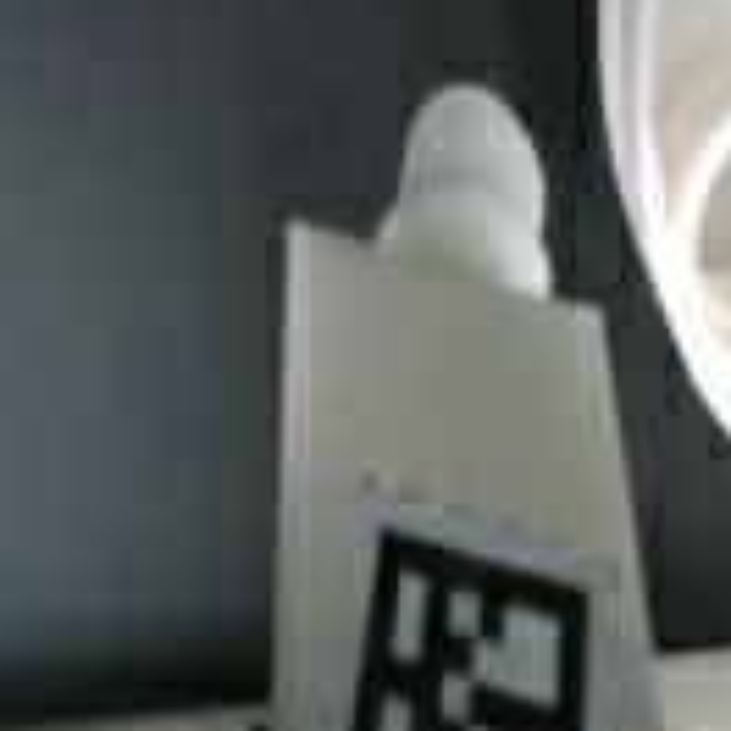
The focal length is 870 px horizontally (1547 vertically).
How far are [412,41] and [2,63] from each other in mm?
85

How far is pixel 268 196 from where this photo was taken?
188 mm

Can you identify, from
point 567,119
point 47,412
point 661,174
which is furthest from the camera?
point 47,412

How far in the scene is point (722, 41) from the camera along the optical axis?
16.3 cm

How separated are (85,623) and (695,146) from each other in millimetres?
152

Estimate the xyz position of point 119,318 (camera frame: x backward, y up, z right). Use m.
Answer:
(-0.197, 0.006, -0.054)

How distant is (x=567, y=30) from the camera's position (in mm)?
176

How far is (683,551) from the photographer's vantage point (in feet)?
0.66

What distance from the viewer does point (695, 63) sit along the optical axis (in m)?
0.16

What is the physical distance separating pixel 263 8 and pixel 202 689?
9.6 cm

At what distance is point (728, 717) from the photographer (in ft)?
0.63

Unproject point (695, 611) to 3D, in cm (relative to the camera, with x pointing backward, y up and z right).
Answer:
(-20.5, -3.3, 7.8)

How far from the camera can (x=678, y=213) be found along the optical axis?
0.495 ft

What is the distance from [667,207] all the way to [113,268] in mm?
116

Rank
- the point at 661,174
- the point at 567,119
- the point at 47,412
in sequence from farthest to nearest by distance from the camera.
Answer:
the point at 47,412 → the point at 567,119 → the point at 661,174

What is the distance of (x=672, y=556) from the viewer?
7.96 inches

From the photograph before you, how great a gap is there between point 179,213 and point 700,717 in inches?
5.18

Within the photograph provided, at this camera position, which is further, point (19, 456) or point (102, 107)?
point (19, 456)

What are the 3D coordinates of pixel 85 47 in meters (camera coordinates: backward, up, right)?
(-0.183, 0.037, -0.057)

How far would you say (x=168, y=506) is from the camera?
0.21m

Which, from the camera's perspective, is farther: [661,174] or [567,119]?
[567,119]

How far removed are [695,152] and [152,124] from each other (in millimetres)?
109

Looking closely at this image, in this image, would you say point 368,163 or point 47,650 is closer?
point 368,163
